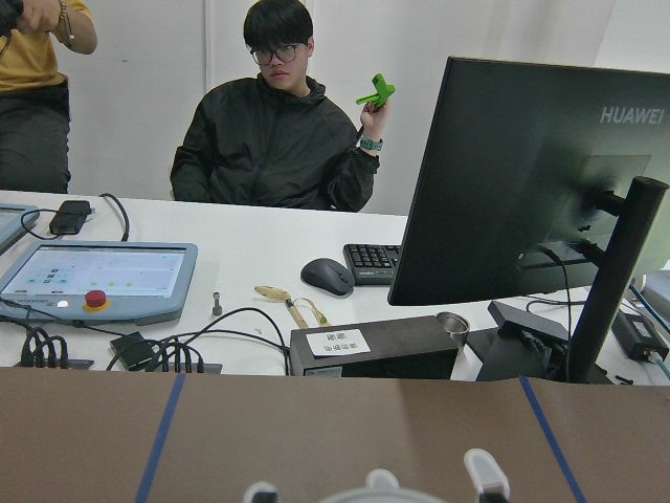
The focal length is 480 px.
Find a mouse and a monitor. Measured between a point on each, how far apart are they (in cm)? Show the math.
Mouse: at (327, 275), depth ≈ 89.5 cm
Monitor: at (538, 149), depth ≈ 56.2 cm
Difference across the image ≈ 30.0 cm
Depth difference = 89.5 − 56.2 = 33.3 cm
Straight-line distance = √(difference across the image² + depth difference²) = √(30.0² + 33.3²) = 44.8 cm
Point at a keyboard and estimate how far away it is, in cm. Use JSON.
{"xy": [371, 262], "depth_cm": 96.9}
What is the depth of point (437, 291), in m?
0.645
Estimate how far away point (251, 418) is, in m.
0.494
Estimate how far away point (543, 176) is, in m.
0.587
